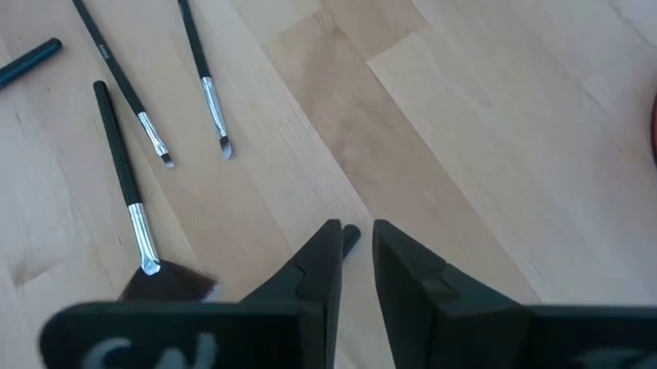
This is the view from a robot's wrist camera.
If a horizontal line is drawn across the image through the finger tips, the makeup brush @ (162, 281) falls below it.
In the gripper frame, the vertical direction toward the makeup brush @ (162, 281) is down.
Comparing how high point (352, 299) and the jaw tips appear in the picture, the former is lower.
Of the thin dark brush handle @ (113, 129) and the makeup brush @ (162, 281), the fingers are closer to the makeup brush.
